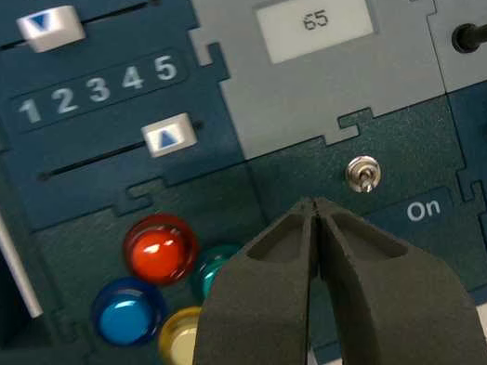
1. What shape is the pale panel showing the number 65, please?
The pale panel is rectangular.
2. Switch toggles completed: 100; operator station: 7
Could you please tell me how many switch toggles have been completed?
100 switch toggles
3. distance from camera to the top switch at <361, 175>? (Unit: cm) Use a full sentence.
The camera is separated from the top switch at <361, 175> by 18.7cm.
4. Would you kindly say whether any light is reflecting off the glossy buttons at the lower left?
Yes, bright reflections of light can be seen on the glossy buttons.
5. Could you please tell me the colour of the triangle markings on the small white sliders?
The triangle markings are blue.
